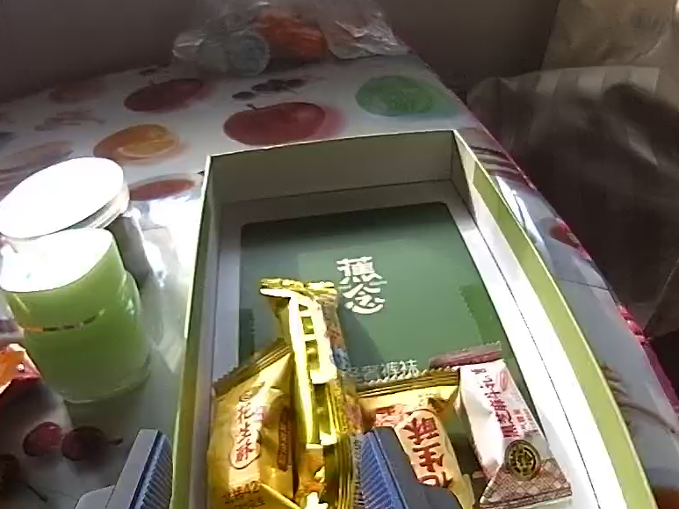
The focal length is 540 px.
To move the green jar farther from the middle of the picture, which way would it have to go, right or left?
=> Left.
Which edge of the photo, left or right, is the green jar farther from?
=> Right.
